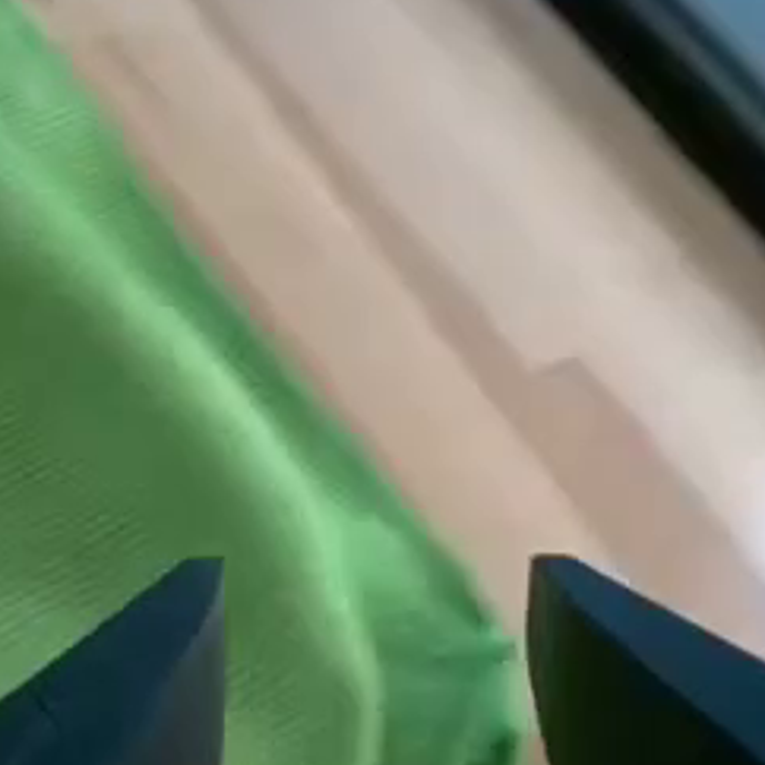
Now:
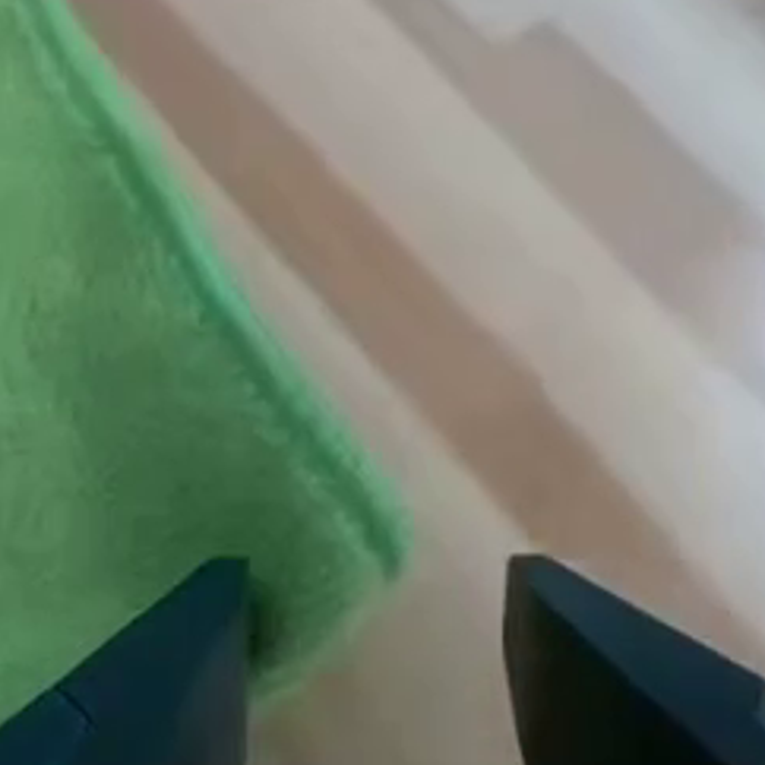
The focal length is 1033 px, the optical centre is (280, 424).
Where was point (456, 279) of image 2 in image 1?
[485, 564]
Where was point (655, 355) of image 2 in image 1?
hidden
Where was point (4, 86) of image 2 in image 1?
[165, 395]
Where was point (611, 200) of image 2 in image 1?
[613, 508]
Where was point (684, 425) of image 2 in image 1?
hidden
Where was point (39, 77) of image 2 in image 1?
[190, 390]
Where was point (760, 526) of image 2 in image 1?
out of view
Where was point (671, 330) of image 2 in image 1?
hidden
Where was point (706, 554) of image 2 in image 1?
out of view
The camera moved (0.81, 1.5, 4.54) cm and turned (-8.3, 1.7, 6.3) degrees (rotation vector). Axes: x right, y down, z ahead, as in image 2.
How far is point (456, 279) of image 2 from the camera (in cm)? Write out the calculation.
In image 1: (485, 564)
Lens distortion: small
Without the rotation = (485, 564) rotated by (8.3, -1.7, -6.3) degrees = (458, 392)
Shift in y = 392 − 279 = 113 px
Pixels from centre = 392 − 424 = -32 px
Depth = (focal length × move down − pixels from centre × move ahead) ÷ shift = (1033 × 1.5 − (-32) × 4.54) ÷ 113 = (1549.5 − (-145.28)) ÷ 113 = 1694.78 ÷ 113 = 15.0 cm
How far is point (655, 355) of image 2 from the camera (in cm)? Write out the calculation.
In image 1: hidden, so can't triangulate
Depth by eye ≈ 15.1 cm
